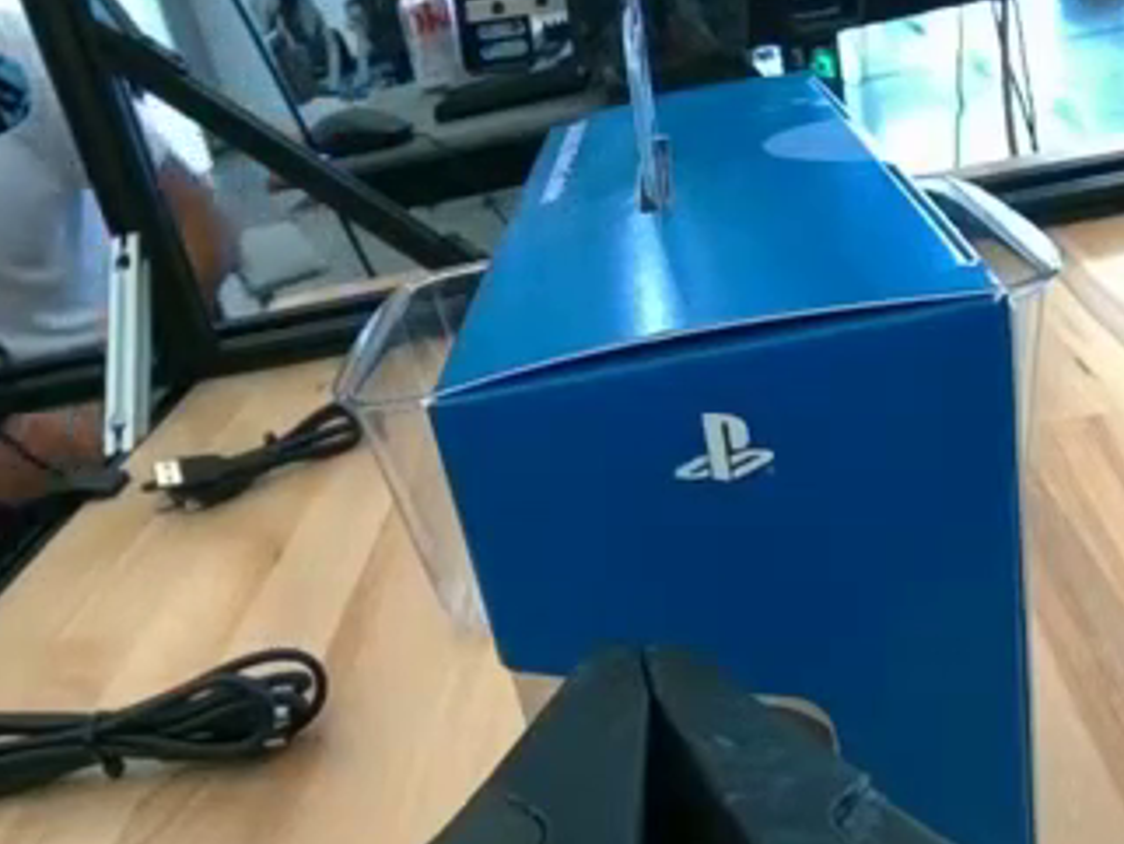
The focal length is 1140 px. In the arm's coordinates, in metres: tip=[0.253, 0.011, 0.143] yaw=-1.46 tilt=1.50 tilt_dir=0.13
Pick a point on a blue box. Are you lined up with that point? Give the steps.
Blue box: at (726, 397)
Where the gripper would land, going straight down: below the picture
Error right in the picture ≈ 0.013 m
Error up in the picture ≈ 0.025 m
Picture right, in the arm's axes = (cos(yaw), sin(yaw)) = (cos(-1.46), sin(-1.46)) = (0.111, -0.994)
Picture up, in the arm's axes = (-sin(yaw), cos(yaw)) = (0.994, 0.111)
Move = error right · picture right + error up · picture up = 0.013 · (0.111, -0.994) + 0.025 · (0.994, 0.111) = (0.026, -0.010) m
New position = tip + move = (0.253, 0.011) + (0.026, -0.010) = (0.279, 0.001) m
Distance to move = √(0.026² + (-0.010)²) = 0.028 m
Lined up (within 0.02 m)? 0.028 ≥ 0.02, so no
